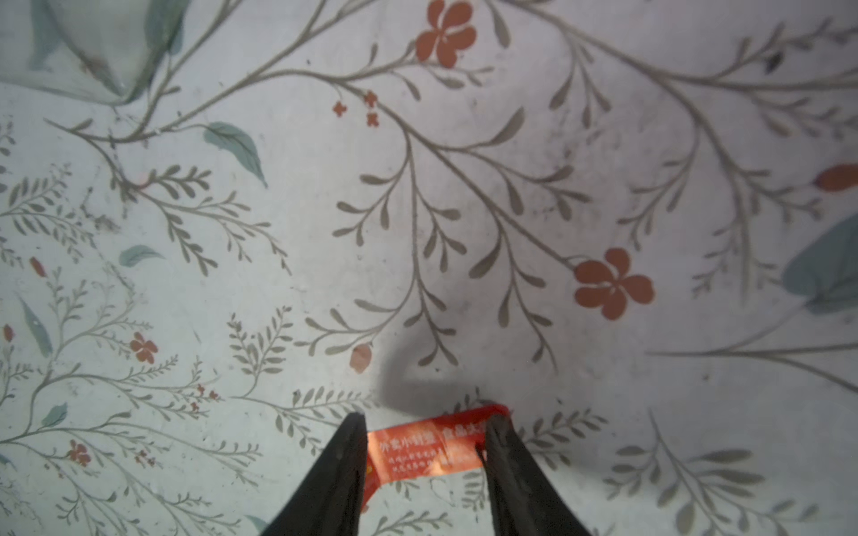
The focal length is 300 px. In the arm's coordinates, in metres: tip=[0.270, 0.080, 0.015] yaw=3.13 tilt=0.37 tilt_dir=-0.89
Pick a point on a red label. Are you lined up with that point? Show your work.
Red label: at (426, 453)
Going straight down, the gripper lands at: (433, 414)
Offset right in the image ≈ -0.002 m
Offset up in the image ≈ -0.015 m
Image right, in the arm's axes = (cos(yaw), sin(yaw)) = (cos(3.13), sin(3.13)) = (-1.000, 0.012)
Image up, in the arm's axes = (-sin(yaw), cos(yaw)) = (-0.012, -1.000)
Move = offset right * image right + offset up * image up = -0.002 * (-1.000, 0.012) + (-0.015) * (-0.012, -1.000) = (0.002, 0.015) m
Goal = tip + move = (0.270, 0.080) + (0.002, 0.015) = (0.272, 0.095) m
Length of the move = sqrt(0.002^2 + 0.015^2) = 0.015 m
Lined up (within 0.02 m)? 0.015 < 0.02, so yes
